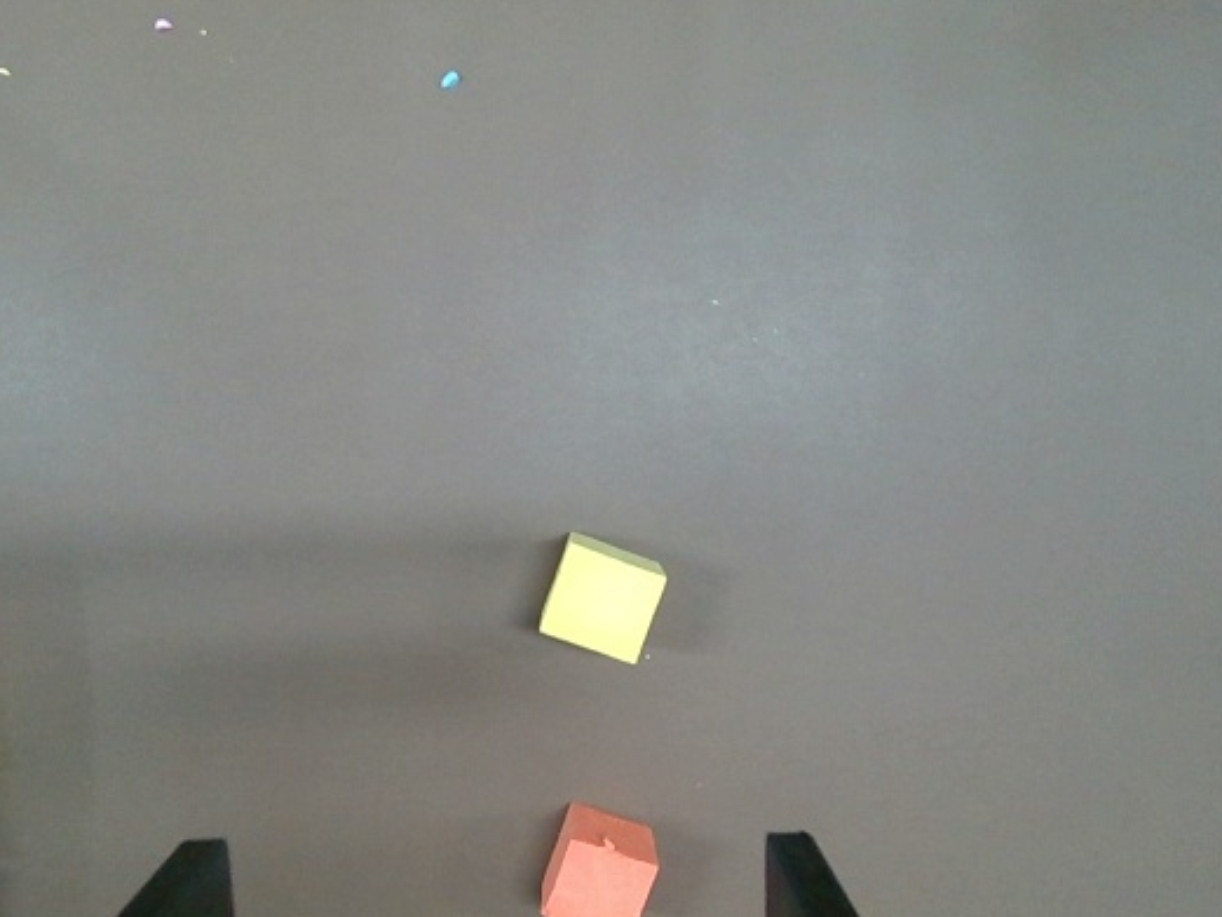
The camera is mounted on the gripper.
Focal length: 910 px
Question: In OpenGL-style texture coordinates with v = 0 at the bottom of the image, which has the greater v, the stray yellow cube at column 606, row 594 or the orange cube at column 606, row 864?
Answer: the stray yellow cube

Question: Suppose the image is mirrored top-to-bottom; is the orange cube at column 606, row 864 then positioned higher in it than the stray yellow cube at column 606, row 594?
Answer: yes

